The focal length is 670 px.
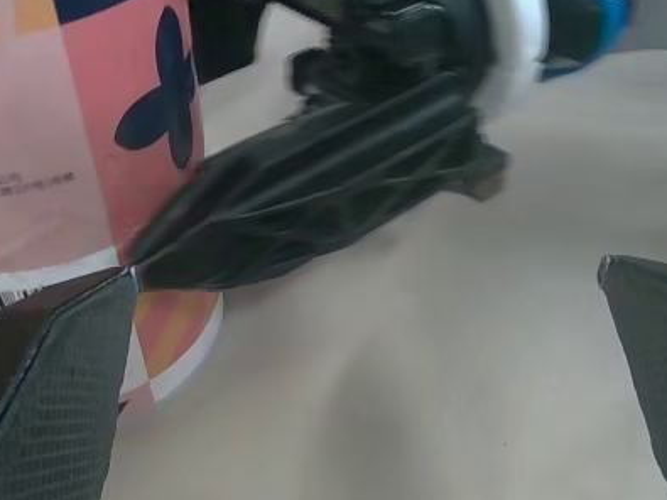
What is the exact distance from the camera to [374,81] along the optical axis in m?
0.158

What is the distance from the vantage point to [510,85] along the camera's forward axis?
6.41 inches

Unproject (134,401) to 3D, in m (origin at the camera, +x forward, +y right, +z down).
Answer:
(0.145, -0.044, 0.033)

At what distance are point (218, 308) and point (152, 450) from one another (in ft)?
0.131

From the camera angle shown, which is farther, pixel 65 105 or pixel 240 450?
pixel 240 450

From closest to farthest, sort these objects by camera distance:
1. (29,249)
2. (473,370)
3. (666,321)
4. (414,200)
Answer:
(666,321) < (29,249) < (414,200) < (473,370)

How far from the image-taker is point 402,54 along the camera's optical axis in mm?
148

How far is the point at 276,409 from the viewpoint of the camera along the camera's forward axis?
0.161 metres

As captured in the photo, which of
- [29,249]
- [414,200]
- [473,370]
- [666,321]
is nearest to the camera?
[666,321]

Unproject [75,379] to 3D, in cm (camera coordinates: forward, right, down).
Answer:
(7.4, -2.9, 1.5)

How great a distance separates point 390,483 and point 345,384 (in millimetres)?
29

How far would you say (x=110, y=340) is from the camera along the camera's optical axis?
88mm

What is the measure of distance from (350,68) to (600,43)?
0.066 meters

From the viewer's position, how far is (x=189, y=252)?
11.6 cm

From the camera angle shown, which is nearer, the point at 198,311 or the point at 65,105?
the point at 65,105

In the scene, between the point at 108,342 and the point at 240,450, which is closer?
the point at 108,342

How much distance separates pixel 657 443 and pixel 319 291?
0.382ft

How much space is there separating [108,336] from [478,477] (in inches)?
3.84

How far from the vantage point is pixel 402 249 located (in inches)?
8.23

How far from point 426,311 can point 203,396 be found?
0.067m

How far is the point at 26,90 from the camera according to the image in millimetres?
94

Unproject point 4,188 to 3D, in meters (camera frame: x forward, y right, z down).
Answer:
(0.101, -0.051, -0.010)

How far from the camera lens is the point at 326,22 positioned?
0.159 m
